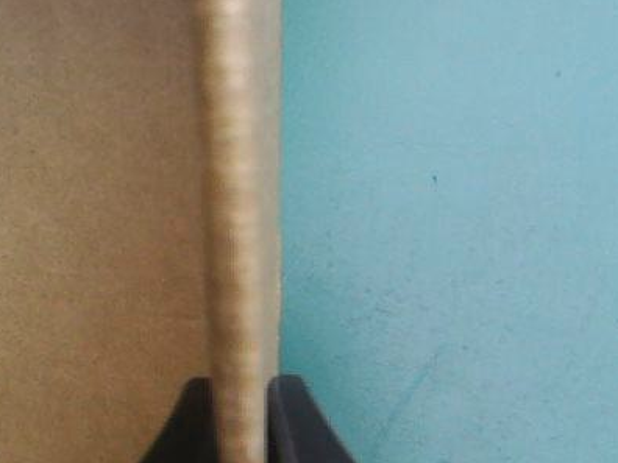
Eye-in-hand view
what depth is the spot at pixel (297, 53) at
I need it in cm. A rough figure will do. Looks like 44 cm.
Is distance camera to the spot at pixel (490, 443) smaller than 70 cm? yes
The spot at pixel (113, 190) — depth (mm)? 178 mm or so.
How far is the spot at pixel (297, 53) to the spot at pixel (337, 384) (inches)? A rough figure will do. About 7 in apart.
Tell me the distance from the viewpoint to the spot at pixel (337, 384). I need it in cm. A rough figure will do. 38 cm from the camera.
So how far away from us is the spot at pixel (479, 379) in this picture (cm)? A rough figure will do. Depth: 38 cm.
